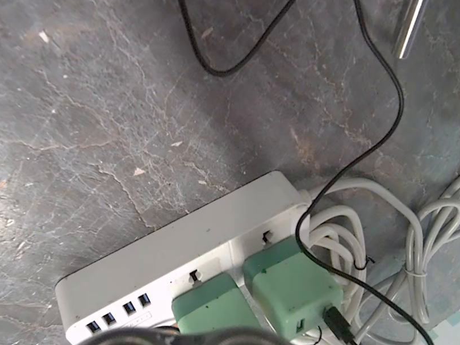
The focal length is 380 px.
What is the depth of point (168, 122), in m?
0.19
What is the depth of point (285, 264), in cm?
22.6
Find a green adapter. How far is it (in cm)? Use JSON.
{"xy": [291, 288], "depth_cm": 21.6}
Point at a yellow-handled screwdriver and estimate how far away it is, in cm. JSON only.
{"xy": [413, 16], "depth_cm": 21.0}
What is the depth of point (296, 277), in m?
0.22
